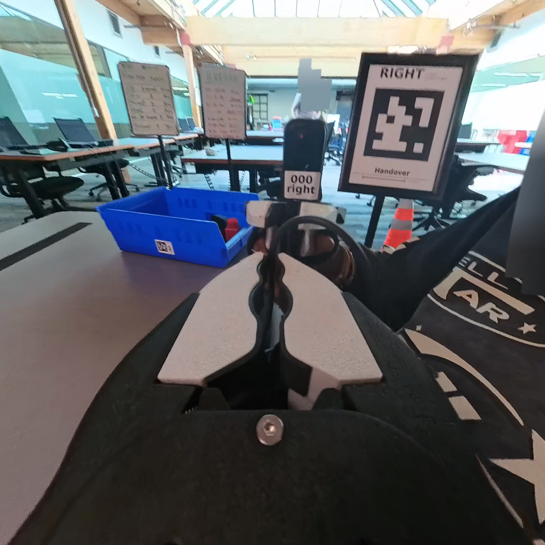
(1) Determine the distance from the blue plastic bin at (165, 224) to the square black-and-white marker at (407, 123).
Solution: Roughly 0.591 m
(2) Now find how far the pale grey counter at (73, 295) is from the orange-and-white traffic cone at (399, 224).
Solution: Roughly 1.537 m
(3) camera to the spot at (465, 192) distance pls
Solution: Roughly 2.116 m
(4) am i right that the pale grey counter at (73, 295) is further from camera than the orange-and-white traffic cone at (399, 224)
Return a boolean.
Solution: False
